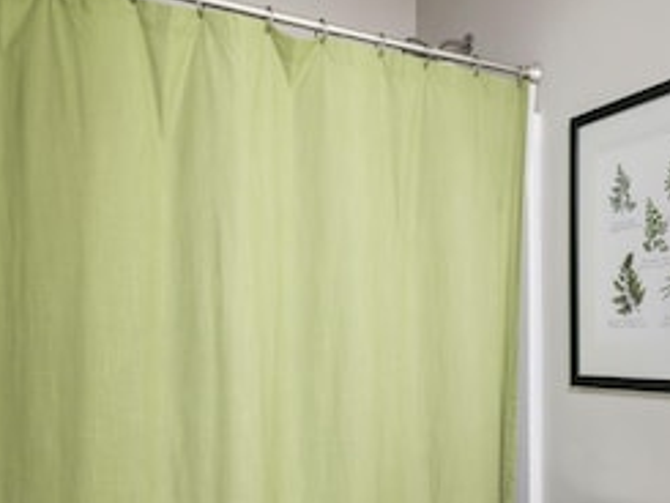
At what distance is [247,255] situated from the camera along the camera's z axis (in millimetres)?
1757

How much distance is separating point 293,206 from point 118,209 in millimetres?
353

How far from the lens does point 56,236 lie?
167 cm

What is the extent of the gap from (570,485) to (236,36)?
4.36 feet

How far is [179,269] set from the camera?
5.71 feet

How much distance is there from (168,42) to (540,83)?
3.08 ft

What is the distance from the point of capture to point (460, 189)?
6.48ft

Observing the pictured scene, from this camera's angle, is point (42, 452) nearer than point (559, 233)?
Yes

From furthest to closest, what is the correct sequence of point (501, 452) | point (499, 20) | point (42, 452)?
1. point (499, 20)
2. point (501, 452)
3. point (42, 452)

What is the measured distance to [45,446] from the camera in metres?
1.61

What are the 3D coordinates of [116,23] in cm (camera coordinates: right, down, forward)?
(-41, -45, 176)

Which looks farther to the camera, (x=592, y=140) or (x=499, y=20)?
(x=499, y=20)

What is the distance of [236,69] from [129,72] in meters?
0.21

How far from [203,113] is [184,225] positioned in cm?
25

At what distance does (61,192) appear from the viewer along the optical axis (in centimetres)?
169

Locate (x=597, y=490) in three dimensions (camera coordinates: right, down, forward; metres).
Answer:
(0.65, 0.60, 1.72)

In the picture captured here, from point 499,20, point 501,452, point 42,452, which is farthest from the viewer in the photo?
point 499,20

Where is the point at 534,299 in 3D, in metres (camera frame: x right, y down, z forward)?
(0.55, 0.13, 2.01)

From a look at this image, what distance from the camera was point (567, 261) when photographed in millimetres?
1907

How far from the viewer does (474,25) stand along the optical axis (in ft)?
7.94

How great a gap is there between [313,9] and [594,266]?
4.48 feet

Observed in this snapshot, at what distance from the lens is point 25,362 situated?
1624 millimetres

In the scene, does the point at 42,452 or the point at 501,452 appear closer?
the point at 42,452
